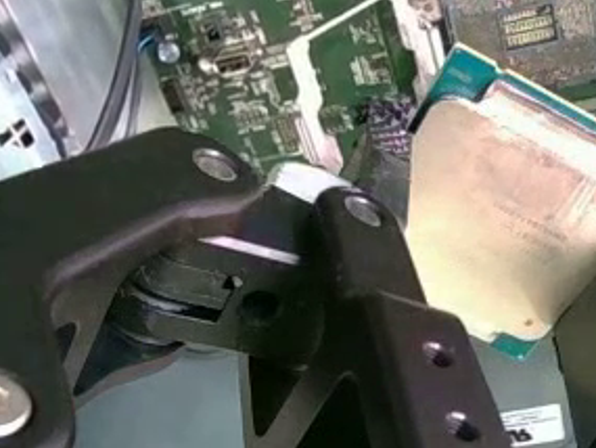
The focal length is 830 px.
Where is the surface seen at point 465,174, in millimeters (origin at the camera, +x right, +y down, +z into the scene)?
(28, -8, 139)

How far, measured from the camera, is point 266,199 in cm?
11.4

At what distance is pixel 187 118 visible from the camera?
0.35 m

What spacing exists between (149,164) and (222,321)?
2.2 centimetres

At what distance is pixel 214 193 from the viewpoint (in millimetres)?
101

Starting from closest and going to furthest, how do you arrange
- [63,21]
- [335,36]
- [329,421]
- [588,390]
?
[329,421]
[588,390]
[335,36]
[63,21]

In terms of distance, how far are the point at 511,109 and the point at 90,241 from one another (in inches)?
3.03

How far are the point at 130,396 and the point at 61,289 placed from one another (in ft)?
0.91

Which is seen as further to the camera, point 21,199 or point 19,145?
point 19,145

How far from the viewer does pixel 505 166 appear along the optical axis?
0.14 metres

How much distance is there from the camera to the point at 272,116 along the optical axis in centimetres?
33.9

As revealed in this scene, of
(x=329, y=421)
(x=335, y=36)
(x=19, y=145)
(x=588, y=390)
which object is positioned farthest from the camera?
(x=335, y=36)

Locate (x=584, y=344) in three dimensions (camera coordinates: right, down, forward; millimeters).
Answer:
(49, 21, 137)

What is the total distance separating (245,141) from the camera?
34.6 centimetres

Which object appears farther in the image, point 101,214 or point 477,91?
point 477,91

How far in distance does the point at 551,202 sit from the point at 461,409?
0.222 ft

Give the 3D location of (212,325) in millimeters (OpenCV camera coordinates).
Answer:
(-11, 13, 109)

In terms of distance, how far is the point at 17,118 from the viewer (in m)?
0.27

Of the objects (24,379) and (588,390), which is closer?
(24,379)

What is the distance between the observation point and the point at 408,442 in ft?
0.24

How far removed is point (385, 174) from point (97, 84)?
0.25 metres

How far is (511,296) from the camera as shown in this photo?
14.9 centimetres

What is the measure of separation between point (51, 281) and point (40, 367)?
1.1cm
